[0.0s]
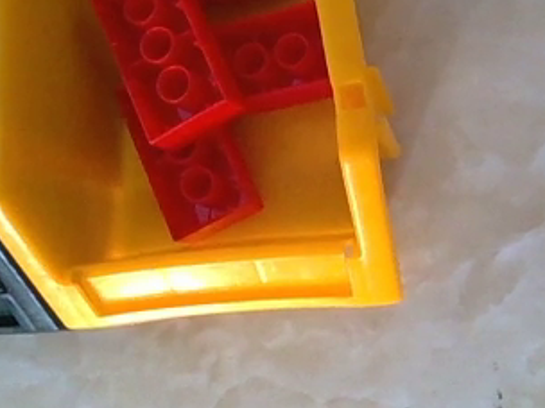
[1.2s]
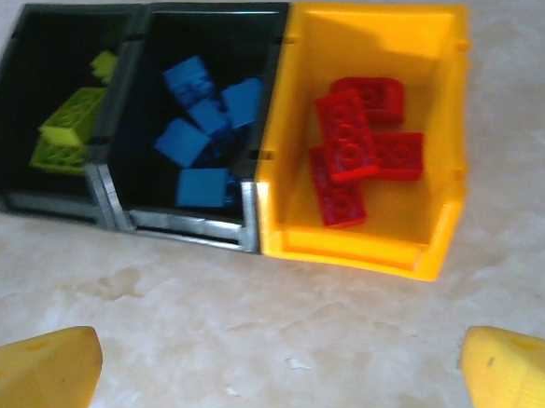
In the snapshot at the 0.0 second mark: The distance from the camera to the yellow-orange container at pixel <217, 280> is 23.4 centimetres.
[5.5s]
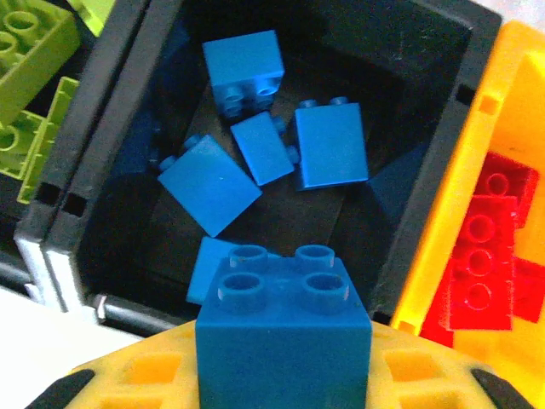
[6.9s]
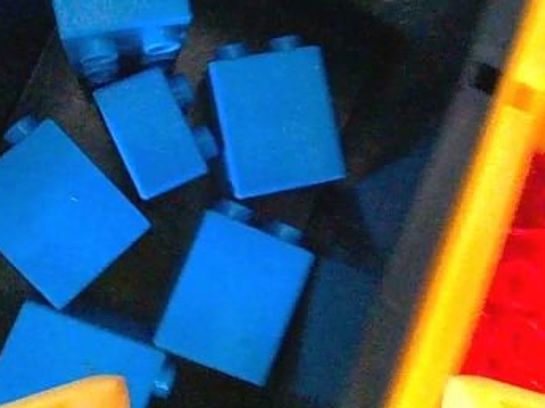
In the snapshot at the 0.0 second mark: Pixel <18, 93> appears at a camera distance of 22.6 centimetres.
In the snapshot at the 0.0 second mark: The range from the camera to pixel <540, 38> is 25.1 centimetres.
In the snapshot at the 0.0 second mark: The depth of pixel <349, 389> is 25.9 centimetres.
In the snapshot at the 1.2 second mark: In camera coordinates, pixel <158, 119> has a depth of 30.7 centimetres.
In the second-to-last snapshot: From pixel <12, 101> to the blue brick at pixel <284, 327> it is 16.6 centimetres.
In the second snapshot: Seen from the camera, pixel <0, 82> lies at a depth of 30.2 centimetres.
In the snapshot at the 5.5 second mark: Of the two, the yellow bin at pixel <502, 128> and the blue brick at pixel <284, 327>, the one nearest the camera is the blue brick.
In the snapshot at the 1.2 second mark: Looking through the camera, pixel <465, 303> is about 25.9 centimetres away.
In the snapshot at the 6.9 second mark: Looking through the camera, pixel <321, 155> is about 17.6 centimetres away.
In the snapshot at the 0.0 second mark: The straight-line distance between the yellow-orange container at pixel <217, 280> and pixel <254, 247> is 1.7 centimetres.
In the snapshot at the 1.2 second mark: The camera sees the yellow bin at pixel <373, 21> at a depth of 25.9 centimetres.
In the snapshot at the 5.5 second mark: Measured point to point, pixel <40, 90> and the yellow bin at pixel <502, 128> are 25.0 centimetres apart.
